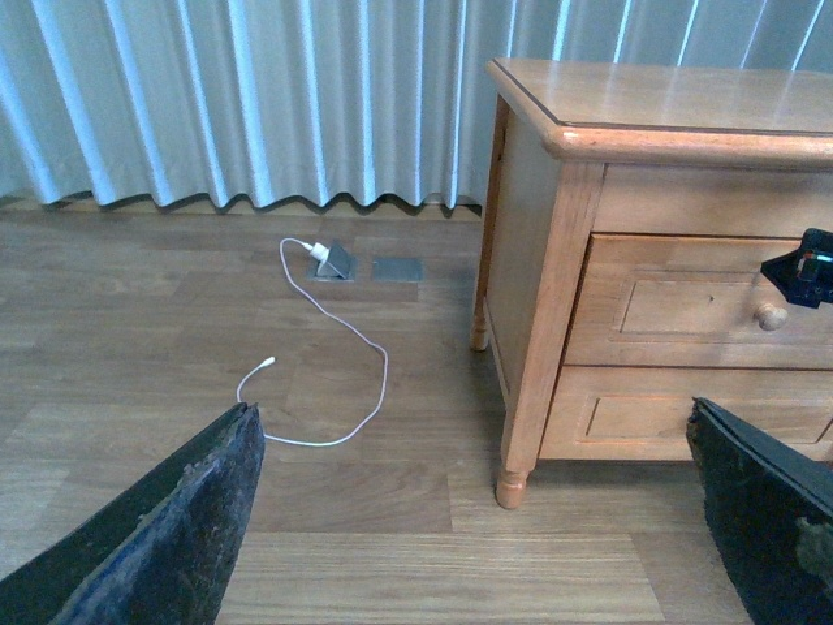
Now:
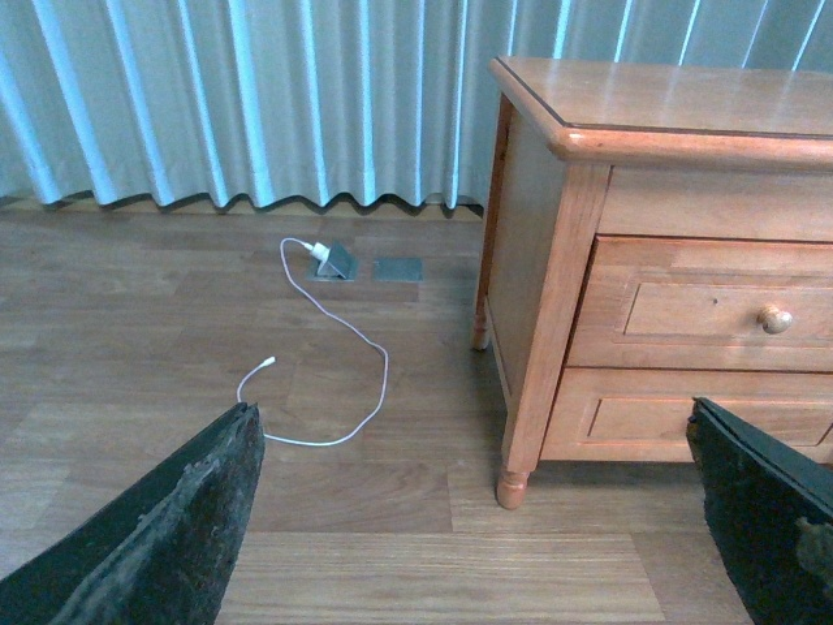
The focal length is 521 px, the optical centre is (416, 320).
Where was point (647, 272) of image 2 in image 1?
[643, 270]
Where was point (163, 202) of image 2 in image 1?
[162, 202]
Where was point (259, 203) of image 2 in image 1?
[259, 203]
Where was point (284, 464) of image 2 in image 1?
[283, 464]
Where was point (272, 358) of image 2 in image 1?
[272, 359]
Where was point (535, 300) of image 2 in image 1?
[532, 298]
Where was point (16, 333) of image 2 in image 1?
[16, 334]
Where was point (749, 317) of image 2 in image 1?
[745, 314]
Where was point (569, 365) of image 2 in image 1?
[567, 363]
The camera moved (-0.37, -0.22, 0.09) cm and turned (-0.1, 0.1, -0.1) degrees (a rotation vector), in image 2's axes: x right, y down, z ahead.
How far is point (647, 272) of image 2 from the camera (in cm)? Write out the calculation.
Same point in image 1: (643, 270)
Lens distortion: small
Without the rotation = (643, 270) rotated by (0.1, -0.1, 0.1) degrees = (642, 270)
Disparity in x = 642 - 647 = -5 px, too small to triangulate
Depth by eye ≈ 48.4 cm
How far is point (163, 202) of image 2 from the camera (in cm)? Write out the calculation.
Same point in image 1: (162, 202)
Lens distortion: small
Without the rotation = (162, 202) rotated by (0.1, -0.1, 0.1) degrees = (161, 200)
Disparity in x = 161 - 163 = -2 px, too small to triangulate
Depth by eye ≈ 149.1 cm
